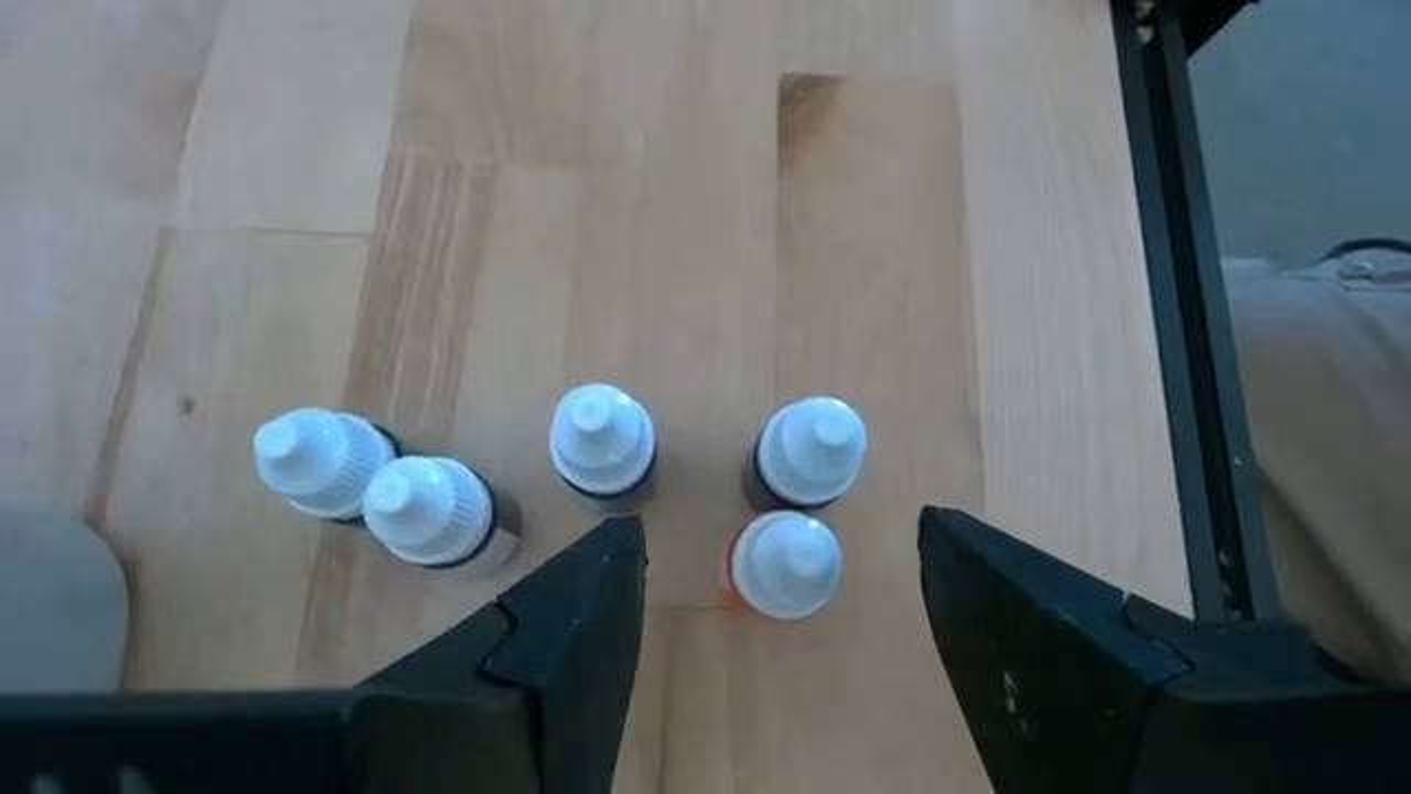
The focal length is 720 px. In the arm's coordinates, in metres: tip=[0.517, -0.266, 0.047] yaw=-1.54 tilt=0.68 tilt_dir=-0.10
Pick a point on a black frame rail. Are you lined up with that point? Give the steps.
Black frame rail: at (1169, 309)
Where the gripper would land if it went straight down: (777, 530)
Error right in the picture ~ 0.105 m
Error up in the picture ~ 0.060 m
Picture right, in the arm's axes = (cos(yaw), sin(yaw)) = (cos(-1.54), sin(-1.54)) = (0.031, -1.000)
Picture up, in the arm's axes = (-sin(yaw), cos(yaw)) = (1.000, 0.031)
Move = error right * picture right + error up * picture up = 0.105 * (0.031, -1.000) + 0.060 * (1.000, 0.031) = (0.063, -0.103) m
New position = tip + move = (0.517, -0.266) + (0.063, -0.103) = (0.580, -0.369) m
Distance to move = sqrt(0.063**2 + (-0.103)**2) = 0.121 m
Lined up (within 0.02 m)? 0.121 >= 0.02, so no
